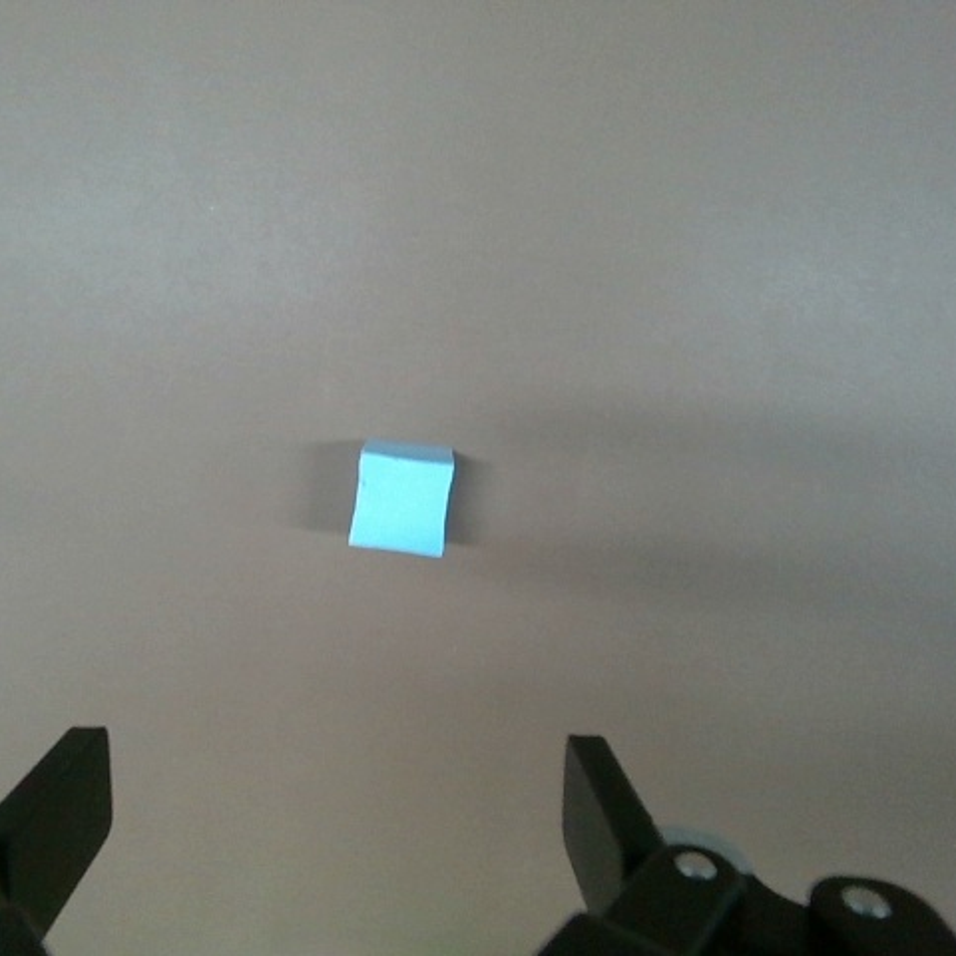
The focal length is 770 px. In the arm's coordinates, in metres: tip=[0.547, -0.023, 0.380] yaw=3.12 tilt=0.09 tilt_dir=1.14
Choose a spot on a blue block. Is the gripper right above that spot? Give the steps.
Blue block: at (405, 478)
Going straight down, the gripper lands at: (389, 498)
Offset right in the image ≈ 0.010 m
Offset up in the image ≈ 0.012 m
Image right, in the arm's axes = (cos(yaw), sin(yaw)) = (cos(3.12), sin(3.12)) = (-1.000, 0.022)
Image up, in the arm's axes = (-sin(yaw), cos(yaw)) = (-0.022, -1.000)
Move = offset right * image right + offset up * image up = 0.010 * (-1.000, 0.022) + 0.012 * (-0.022, -1.000) = (-0.010, -0.012) m
New position = tip + move = (0.547, -0.023) + (-0.010, -0.012) = (0.537, -0.035) m
Length of the move = sqrt((-0.010)^2 + (-0.012)^2) = 0.016 m
Lined up (within 0.02 m)? 0.016 < 0.02, so yes
